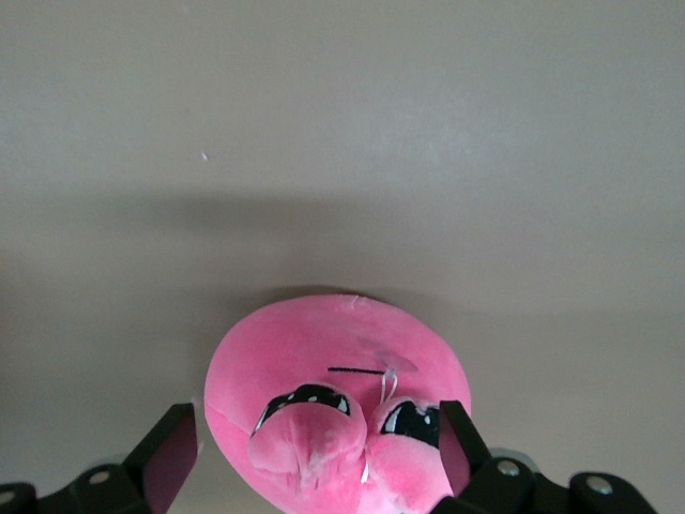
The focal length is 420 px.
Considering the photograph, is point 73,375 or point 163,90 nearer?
point 163,90

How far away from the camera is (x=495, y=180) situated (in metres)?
0.331

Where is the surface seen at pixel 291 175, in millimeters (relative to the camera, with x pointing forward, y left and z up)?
(332, 43, 67)

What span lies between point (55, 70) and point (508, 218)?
37.7 centimetres

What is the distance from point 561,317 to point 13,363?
0.485m

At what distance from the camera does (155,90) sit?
320 mm

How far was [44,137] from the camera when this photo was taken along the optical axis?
32.8 cm

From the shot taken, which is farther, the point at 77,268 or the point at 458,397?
the point at 77,268

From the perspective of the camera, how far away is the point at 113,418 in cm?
37.8

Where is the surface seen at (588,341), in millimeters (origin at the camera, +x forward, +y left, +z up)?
(358, -212, -72)

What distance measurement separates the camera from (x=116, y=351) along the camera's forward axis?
365mm

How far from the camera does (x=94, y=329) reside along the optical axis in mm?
361

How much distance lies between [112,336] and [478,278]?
0.321 m

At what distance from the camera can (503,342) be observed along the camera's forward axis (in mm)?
359

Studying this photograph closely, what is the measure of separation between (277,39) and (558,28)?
212 mm

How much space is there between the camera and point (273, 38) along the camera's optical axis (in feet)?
1.024

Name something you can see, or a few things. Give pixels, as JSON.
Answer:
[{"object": "toy", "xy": [337, 375]}]
